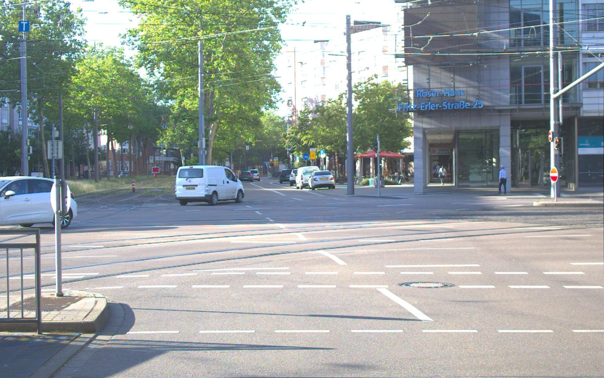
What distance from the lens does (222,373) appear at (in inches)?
323

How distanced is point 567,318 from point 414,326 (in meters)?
1.80

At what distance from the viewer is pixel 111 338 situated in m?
10.1

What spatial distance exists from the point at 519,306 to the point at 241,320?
329cm

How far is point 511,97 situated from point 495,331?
53.5 m

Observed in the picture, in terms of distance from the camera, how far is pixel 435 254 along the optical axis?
63.1 ft

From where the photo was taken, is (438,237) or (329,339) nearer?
(329,339)

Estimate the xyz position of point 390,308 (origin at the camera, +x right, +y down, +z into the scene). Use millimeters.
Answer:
(1023, 1382, 12209)

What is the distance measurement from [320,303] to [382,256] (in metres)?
6.32

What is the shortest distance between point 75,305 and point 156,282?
147 inches

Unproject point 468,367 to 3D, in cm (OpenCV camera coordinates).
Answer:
(132, 142, 844)

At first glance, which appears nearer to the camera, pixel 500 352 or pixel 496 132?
pixel 500 352

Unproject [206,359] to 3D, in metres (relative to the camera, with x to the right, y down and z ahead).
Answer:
(-0.77, 1.42, 8.85)

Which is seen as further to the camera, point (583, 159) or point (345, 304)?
point (583, 159)

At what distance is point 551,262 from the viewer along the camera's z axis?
17746mm

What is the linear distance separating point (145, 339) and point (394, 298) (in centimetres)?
402

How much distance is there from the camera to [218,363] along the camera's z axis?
28.5ft

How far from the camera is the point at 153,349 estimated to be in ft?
30.4

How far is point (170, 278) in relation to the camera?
15.7 meters

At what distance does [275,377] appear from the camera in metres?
8.09

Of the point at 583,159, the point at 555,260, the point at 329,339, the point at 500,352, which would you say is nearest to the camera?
the point at 500,352

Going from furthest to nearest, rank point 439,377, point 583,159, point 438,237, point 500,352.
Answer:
point 583,159, point 438,237, point 500,352, point 439,377

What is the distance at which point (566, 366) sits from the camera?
335 inches
